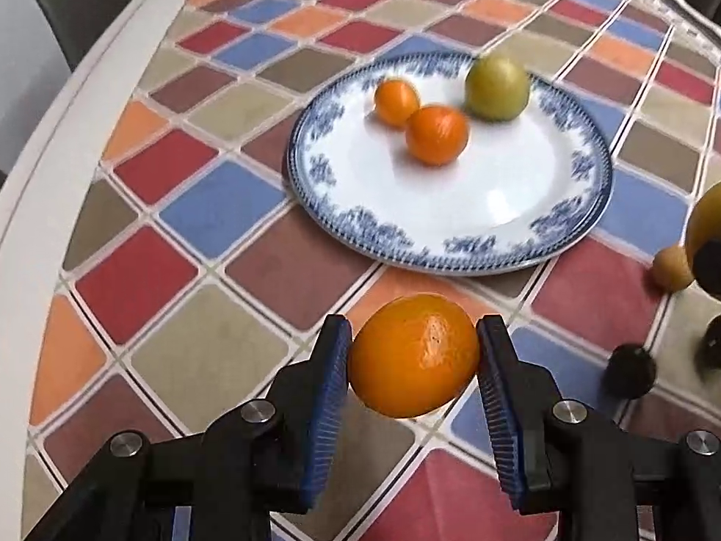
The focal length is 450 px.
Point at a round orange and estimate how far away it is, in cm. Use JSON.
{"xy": [415, 355], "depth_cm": 10.1}
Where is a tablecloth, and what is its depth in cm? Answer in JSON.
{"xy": [242, 360], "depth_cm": 20.6}
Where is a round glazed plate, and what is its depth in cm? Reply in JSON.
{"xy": [492, 228], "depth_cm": 25.7}
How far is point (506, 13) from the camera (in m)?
0.47
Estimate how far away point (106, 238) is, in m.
0.25
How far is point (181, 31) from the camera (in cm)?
45.1
